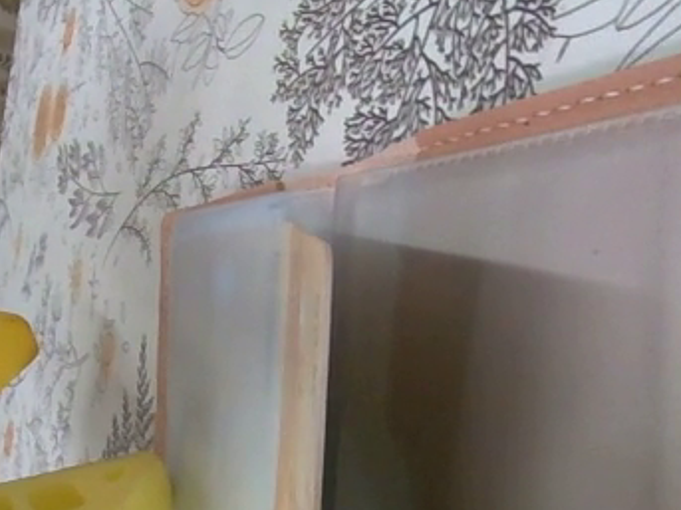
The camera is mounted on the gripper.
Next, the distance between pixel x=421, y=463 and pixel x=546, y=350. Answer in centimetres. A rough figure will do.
3 centimeters
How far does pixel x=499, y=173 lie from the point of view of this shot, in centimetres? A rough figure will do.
10 centimeters
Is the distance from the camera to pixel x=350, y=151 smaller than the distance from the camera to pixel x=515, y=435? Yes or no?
no
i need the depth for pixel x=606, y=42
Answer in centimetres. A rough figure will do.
10 centimeters
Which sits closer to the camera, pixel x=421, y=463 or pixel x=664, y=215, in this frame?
pixel x=664, y=215
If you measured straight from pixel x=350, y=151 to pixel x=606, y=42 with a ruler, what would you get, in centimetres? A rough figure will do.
6 centimeters
